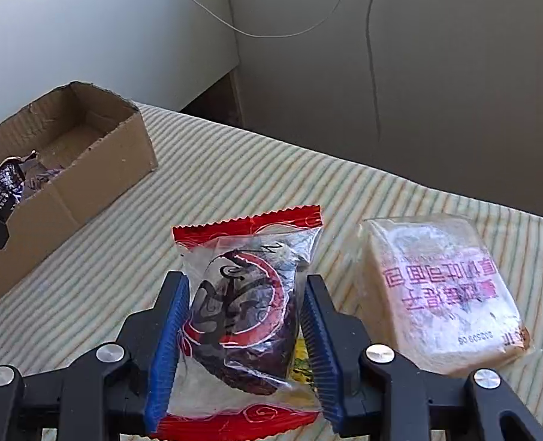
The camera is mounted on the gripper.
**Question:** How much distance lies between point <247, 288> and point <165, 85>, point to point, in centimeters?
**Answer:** 57.6

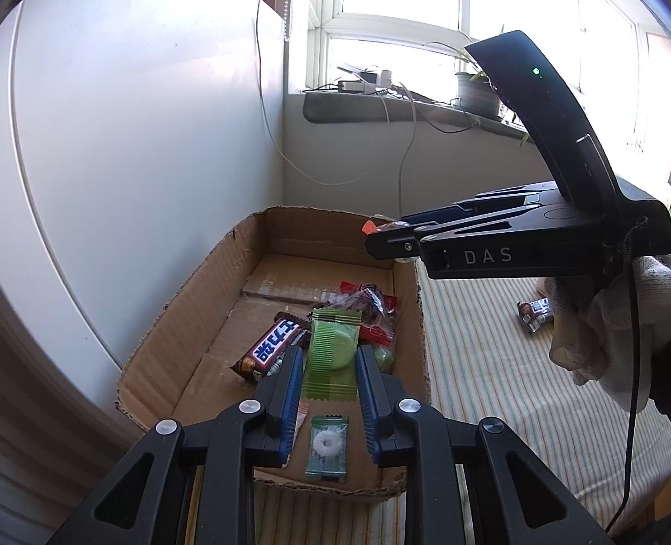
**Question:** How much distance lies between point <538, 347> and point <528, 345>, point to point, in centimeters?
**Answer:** 1.5

